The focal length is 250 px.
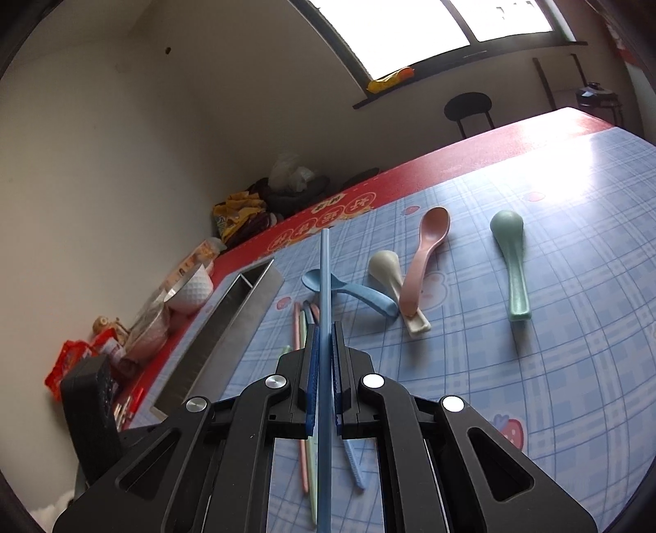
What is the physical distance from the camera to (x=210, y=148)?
47.63 inches

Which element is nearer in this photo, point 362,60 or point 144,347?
point 144,347

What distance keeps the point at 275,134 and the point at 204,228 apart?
638 mm

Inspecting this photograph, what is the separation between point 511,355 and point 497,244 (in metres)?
0.116

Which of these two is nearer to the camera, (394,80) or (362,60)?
(394,80)

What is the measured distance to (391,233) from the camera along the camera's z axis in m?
0.319

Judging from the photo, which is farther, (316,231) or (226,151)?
(226,151)

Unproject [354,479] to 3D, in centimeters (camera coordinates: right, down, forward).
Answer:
(1.9, 12.6, 11.6)

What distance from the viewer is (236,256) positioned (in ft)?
2.402

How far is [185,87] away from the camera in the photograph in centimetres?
109.8

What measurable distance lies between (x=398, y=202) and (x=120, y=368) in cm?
77.3

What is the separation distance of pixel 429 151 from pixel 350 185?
0.440 meters

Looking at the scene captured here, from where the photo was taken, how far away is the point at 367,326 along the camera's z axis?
220mm

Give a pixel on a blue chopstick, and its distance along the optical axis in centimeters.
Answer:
(324,279), 14.5 centimeters

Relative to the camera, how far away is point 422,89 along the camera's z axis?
0.885 meters

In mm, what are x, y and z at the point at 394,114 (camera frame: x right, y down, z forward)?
(338, -754, 1003)

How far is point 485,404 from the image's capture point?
10.9cm

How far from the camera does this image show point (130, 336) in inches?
20.42
